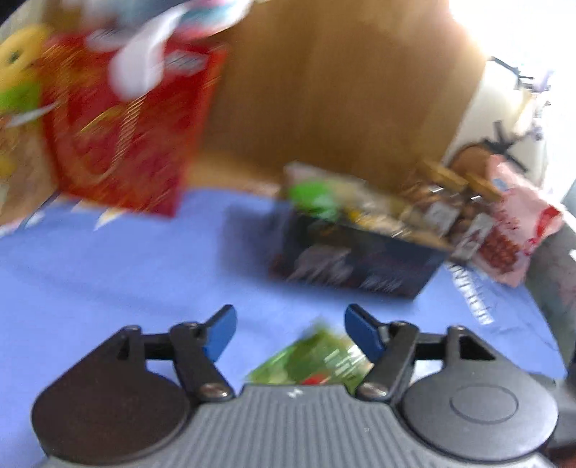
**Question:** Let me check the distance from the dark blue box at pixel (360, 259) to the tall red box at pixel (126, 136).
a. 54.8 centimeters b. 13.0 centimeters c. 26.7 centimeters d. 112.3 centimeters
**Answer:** c. 26.7 centimeters

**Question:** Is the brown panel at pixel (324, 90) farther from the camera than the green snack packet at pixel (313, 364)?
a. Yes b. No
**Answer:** a. Yes

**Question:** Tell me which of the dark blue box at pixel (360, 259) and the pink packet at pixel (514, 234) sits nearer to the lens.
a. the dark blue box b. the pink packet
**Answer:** a. the dark blue box

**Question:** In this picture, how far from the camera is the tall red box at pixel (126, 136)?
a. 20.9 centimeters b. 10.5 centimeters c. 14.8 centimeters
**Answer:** a. 20.9 centimeters

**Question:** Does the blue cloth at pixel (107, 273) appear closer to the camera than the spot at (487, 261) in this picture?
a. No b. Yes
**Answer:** b. Yes

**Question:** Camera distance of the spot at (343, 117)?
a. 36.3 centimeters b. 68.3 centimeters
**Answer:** a. 36.3 centimeters

